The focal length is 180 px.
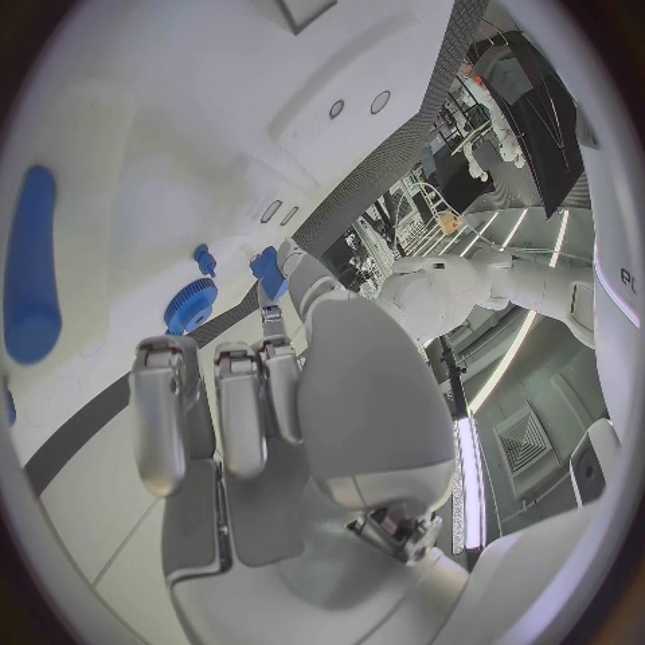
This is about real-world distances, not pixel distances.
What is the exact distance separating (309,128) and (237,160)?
0.050m

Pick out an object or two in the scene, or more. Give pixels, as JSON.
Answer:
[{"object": "small blue peg", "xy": [268, 269]}]

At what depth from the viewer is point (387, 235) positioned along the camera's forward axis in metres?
0.693

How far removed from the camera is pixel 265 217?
156 millimetres

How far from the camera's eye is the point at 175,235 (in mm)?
90

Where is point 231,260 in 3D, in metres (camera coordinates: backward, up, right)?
(-0.181, 0.055, -0.092)

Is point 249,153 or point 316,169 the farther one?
point 316,169

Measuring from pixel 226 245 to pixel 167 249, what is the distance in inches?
2.50

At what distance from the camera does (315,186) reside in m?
0.173

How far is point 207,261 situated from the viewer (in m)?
0.124

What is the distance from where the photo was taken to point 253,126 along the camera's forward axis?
71 millimetres

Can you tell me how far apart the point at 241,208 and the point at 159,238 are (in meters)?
0.063

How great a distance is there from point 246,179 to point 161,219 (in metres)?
0.057

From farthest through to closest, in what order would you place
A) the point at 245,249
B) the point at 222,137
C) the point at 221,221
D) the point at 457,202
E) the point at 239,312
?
1. the point at 457,202
2. the point at 239,312
3. the point at 245,249
4. the point at 221,221
5. the point at 222,137

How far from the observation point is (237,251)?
176mm

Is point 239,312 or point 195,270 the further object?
point 239,312

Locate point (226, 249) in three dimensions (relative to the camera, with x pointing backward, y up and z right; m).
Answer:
(-0.155, 0.056, -0.085)

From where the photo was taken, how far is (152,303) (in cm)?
11.3
